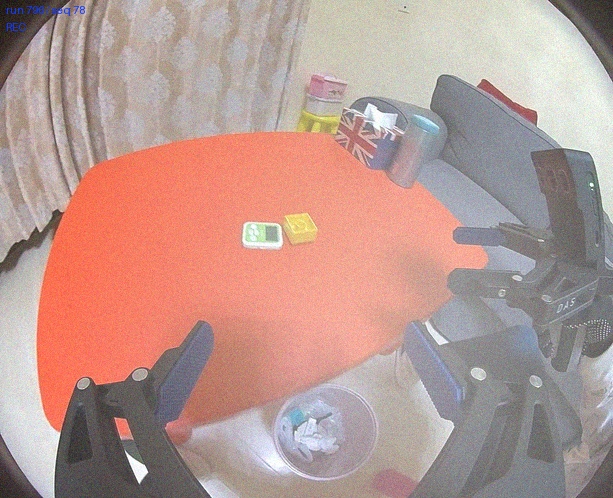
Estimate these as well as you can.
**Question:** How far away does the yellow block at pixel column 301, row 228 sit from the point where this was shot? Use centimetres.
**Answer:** Roughly 28.2 centimeters.

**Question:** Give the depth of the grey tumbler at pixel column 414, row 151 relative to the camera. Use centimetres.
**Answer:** Roughly 40.8 centimeters.

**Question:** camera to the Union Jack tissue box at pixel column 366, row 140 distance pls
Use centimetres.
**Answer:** Roughly 46.5 centimeters.

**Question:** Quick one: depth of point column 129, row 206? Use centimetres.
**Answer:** Roughly 27.2 centimeters.

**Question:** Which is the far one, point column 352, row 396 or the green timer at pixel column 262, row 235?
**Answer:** Point column 352, row 396.

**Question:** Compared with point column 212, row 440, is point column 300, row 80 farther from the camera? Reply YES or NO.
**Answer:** YES.

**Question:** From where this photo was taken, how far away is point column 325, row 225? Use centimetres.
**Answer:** Roughly 32.4 centimeters.

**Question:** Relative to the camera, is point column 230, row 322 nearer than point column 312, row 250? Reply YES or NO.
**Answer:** YES.

